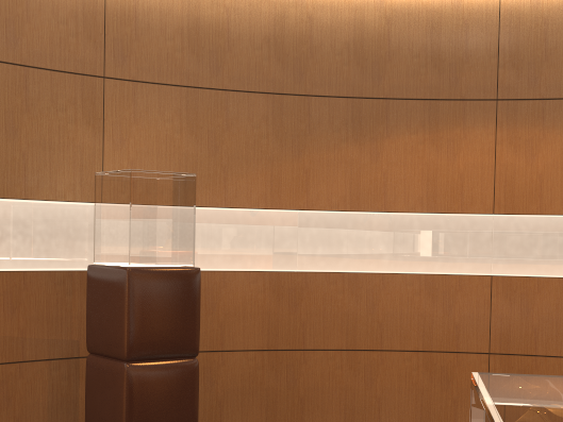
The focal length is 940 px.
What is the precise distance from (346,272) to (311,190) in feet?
1.93

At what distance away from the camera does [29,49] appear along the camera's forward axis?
5.34m

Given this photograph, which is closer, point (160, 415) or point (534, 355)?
point (160, 415)

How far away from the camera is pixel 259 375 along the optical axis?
6076 millimetres

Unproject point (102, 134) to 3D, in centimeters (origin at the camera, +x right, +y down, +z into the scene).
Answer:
(-106, -45, 564)

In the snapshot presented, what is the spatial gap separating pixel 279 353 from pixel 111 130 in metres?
1.79

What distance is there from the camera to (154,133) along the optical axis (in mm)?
5827

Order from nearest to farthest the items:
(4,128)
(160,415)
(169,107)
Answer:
1. (160,415)
2. (4,128)
3. (169,107)

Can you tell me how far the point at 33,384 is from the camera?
5.32m

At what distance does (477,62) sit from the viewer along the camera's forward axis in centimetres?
628

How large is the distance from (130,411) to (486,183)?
285 cm

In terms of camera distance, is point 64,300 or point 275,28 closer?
point 64,300

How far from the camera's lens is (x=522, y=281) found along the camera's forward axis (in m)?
6.17

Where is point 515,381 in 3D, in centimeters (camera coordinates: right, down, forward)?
(74, 54, 296)

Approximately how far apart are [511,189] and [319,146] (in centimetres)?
128

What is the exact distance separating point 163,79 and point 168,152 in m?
0.45

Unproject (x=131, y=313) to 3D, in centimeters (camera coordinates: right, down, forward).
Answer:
(-77, 52, 477)

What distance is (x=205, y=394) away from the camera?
5.95m

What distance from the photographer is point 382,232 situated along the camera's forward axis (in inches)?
247

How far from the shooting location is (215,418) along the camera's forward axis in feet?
19.6

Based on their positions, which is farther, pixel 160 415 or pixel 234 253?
pixel 234 253

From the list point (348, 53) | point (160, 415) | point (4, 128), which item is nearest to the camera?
point (160, 415)

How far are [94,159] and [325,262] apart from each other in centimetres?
165
